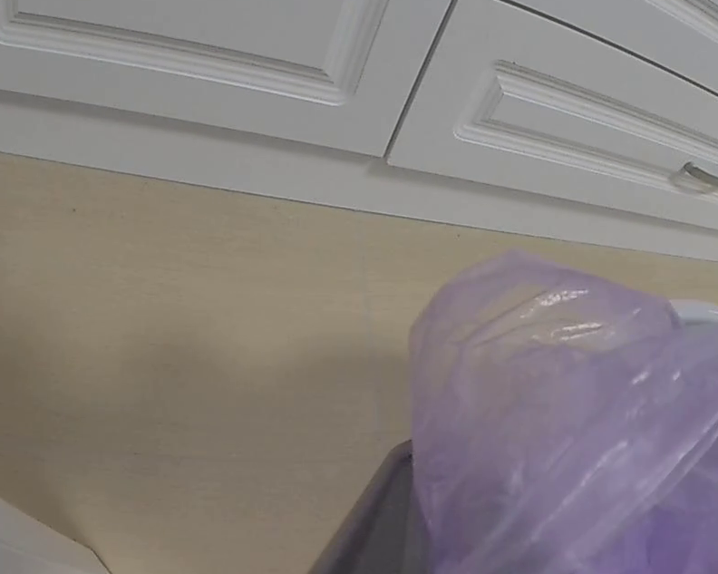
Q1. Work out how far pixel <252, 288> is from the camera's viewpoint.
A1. 412 mm.

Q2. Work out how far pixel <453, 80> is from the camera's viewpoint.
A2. 360 mm.

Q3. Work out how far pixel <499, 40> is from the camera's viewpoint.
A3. 329 mm.

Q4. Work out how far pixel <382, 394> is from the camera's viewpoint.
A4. 388 mm.

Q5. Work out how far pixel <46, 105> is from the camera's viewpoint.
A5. 361 mm.

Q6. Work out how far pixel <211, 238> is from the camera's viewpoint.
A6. 430 mm.

